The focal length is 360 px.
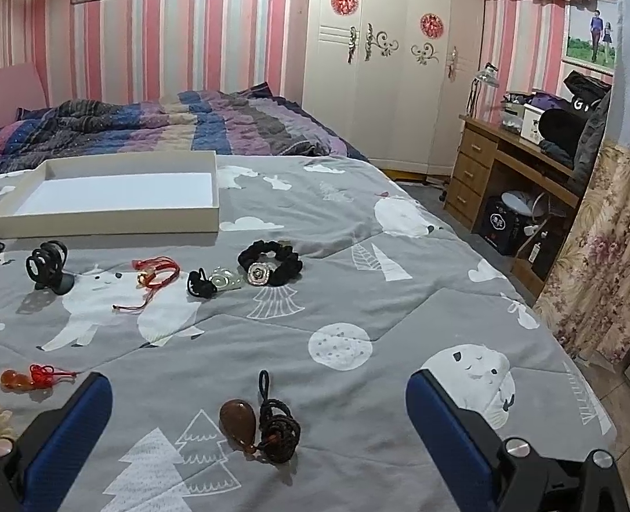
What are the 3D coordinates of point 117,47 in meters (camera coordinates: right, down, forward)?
(-1.586, -1.809, 2.313)

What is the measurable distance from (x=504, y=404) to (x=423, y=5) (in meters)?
3.025

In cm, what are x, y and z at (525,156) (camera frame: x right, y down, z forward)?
(135.6, -62.1, 191.9)

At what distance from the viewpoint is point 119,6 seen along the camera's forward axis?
211.4 centimetres

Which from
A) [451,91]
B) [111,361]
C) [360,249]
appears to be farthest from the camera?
[451,91]

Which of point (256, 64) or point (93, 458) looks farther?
point (256, 64)

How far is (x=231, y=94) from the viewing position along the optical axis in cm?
275.6

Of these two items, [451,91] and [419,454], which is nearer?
[419,454]

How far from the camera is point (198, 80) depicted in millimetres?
2717

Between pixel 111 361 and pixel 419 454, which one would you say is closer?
pixel 419 454

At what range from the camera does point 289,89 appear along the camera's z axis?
283.8 cm

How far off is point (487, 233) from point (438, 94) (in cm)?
128.5

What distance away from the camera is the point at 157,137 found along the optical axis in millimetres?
1495

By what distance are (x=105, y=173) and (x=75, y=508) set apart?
1.836 ft

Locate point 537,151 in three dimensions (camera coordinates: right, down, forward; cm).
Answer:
(130.5, -59.5, 171.1)

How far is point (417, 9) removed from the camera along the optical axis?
228.4cm

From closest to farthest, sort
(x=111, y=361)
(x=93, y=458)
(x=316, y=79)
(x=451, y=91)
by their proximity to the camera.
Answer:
(x=93, y=458), (x=111, y=361), (x=316, y=79), (x=451, y=91)

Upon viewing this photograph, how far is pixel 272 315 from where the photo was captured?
323mm

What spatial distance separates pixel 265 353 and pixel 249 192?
1.050 ft

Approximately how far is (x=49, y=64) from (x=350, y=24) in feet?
8.404

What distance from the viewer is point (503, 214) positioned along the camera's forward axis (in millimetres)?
2143

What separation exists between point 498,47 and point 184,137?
2.720m

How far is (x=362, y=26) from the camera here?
2282 millimetres
